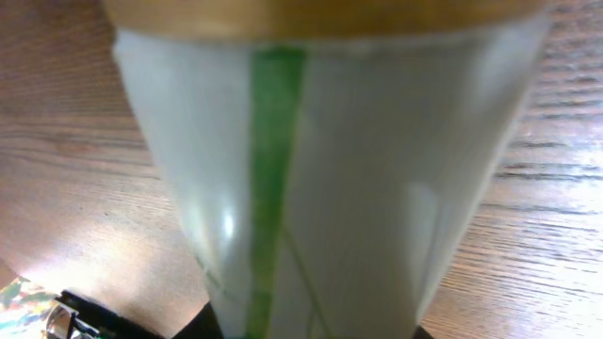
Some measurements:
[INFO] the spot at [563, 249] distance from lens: 8 cm
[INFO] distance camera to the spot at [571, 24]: 5 cm
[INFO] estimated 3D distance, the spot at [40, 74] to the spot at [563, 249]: 21 cm
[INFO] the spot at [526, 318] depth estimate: 10 cm
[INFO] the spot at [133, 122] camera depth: 13 cm
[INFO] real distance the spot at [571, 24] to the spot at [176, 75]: 10 cm
